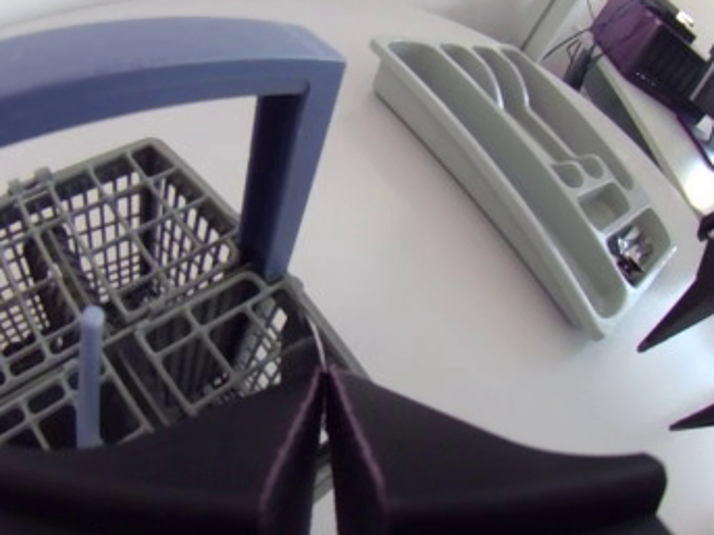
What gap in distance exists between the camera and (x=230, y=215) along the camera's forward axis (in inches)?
6.57

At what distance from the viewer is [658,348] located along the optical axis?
420 mm

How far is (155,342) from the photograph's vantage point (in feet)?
0.440

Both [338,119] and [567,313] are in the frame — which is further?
[338,119]

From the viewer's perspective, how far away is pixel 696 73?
3.215ft

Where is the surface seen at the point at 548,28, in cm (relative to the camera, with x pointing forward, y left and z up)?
(73.8, -35.9, 43.5)

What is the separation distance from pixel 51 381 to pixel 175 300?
4.7 centimetres

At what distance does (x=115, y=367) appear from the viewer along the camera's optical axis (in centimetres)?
12.5

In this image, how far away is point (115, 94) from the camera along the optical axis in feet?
0.192

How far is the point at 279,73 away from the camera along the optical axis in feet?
0.275

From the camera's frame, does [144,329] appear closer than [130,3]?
Yes

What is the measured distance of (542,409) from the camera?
323mm

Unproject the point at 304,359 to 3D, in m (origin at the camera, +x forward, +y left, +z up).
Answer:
(0.148, 0.016, -0.029)

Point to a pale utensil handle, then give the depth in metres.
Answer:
[90,373], 0.074 metres

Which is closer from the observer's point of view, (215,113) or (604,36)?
(215,113)

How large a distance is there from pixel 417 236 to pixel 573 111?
1.179ft

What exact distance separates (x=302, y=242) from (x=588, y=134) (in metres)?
0.442

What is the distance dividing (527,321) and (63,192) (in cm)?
33.8
